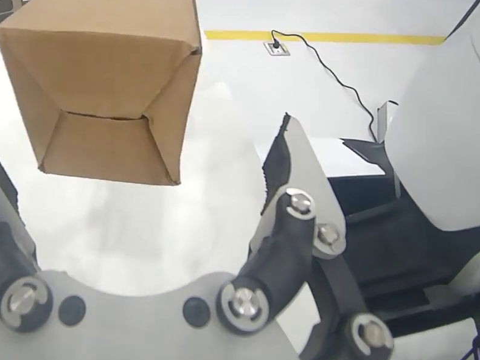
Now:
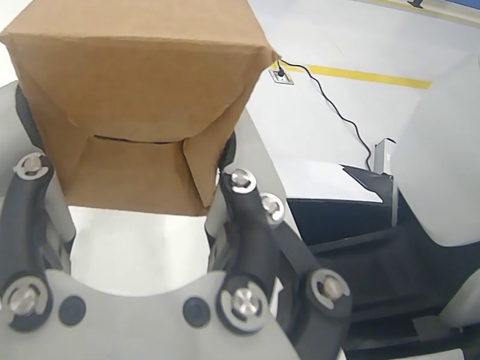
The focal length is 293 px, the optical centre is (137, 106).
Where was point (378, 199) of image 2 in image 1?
[380, 171]
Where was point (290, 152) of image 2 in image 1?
hidden
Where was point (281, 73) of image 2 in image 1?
[276, 44]
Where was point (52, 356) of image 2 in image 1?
on the gripper
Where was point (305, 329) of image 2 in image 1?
on the gripper
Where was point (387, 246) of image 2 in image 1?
[392, 220]
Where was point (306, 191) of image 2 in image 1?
hidden
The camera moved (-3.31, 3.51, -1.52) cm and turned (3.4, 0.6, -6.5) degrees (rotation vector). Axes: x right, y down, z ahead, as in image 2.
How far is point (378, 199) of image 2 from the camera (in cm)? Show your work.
Same point in image 1: (380, 171)
Lens distortion: too large to triangulate
Depth ≈ 67.7 cm
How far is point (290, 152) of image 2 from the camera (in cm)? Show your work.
Same point in image 1: hidden, so can't triangulate
Depth ≈ 129.8 cm
